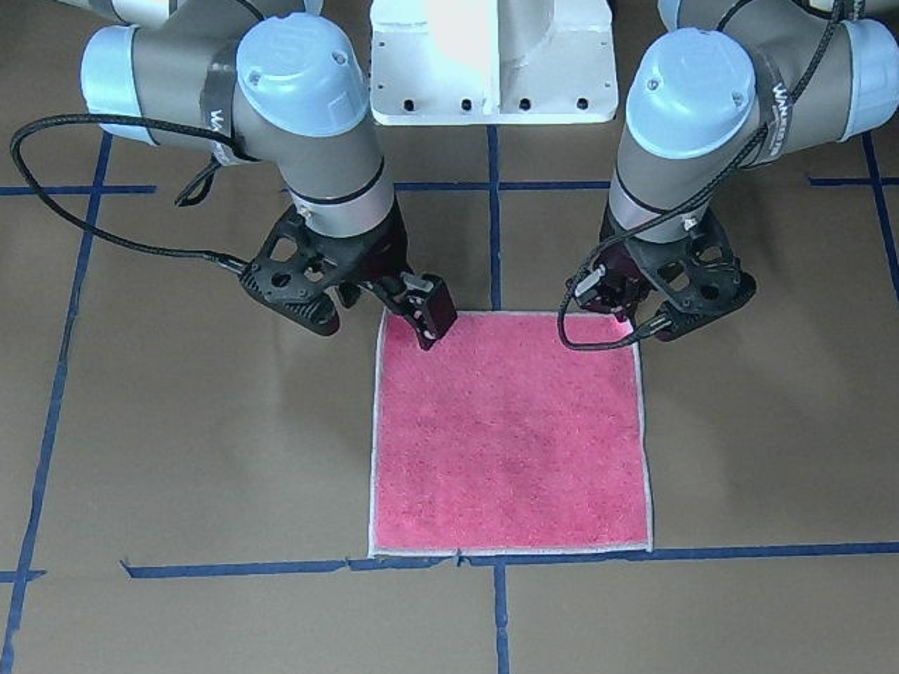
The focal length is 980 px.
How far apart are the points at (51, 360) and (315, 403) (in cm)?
24.4
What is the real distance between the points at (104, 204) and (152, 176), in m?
0.054
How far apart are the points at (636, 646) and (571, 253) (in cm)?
39.1
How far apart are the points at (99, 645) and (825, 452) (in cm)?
63.8
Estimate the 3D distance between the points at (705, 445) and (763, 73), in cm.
35.2
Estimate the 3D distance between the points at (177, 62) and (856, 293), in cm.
63.6
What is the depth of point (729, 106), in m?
0.605
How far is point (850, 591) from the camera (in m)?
0.837
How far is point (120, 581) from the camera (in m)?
0.812
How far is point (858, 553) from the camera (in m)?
0.849
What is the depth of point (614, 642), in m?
0.811
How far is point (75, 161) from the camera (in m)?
0.979
